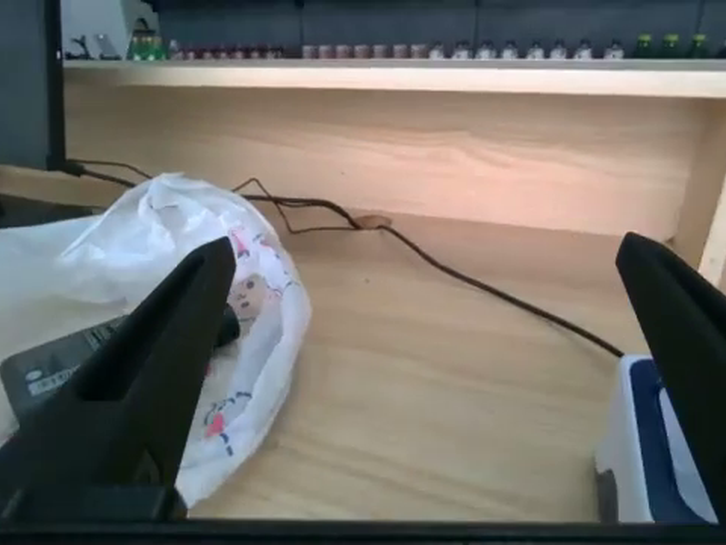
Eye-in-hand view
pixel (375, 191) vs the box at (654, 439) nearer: box at (654, 439)
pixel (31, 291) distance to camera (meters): 0.367
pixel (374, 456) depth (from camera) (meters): 0.269
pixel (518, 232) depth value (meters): 0.518
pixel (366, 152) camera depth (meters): 0.575
